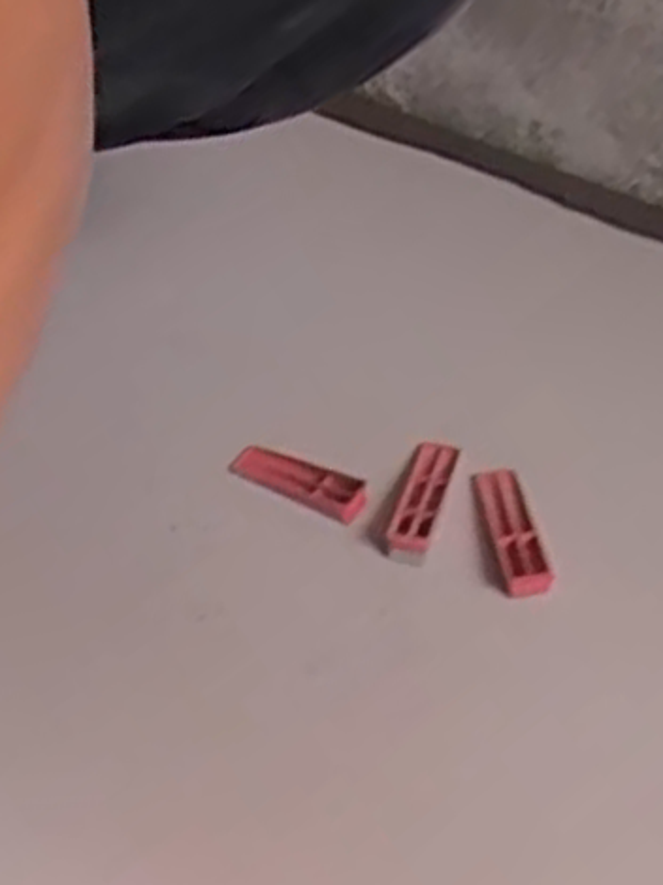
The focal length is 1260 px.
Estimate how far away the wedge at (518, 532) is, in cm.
57.6
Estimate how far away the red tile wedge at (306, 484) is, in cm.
60.0
